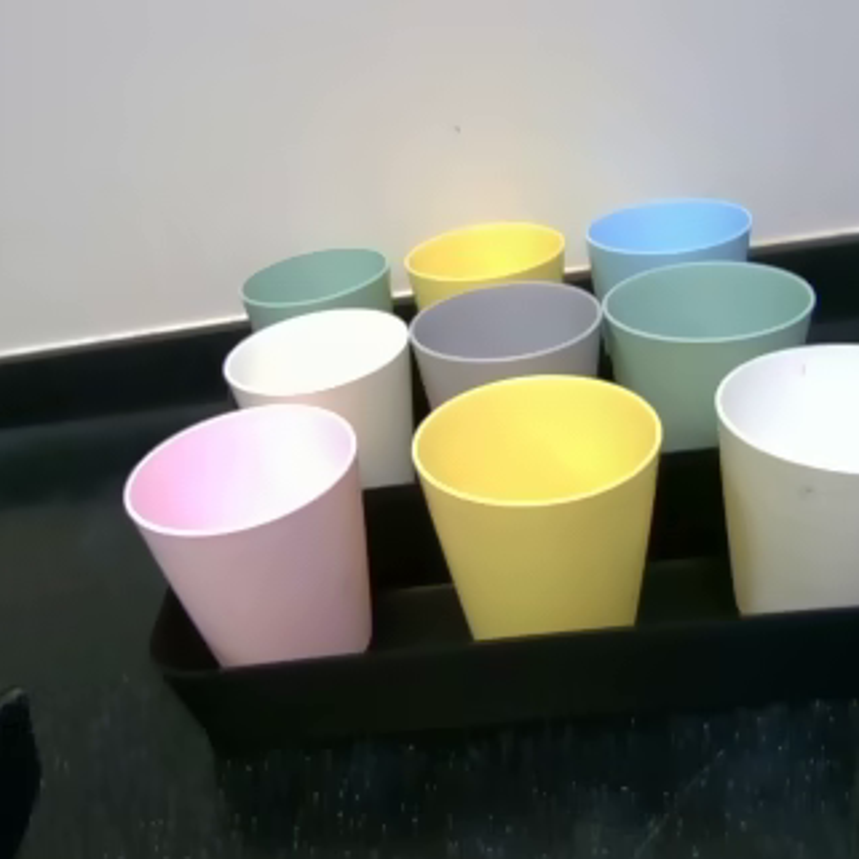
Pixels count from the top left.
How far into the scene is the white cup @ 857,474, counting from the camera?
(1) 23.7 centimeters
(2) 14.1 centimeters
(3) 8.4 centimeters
1
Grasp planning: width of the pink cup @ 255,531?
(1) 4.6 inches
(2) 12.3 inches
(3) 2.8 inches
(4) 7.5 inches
3
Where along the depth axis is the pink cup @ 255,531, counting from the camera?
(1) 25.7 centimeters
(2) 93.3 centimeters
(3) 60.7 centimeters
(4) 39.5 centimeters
1
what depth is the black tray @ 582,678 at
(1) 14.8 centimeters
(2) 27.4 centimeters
2
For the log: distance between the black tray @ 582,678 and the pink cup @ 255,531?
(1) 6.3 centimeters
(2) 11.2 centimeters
2
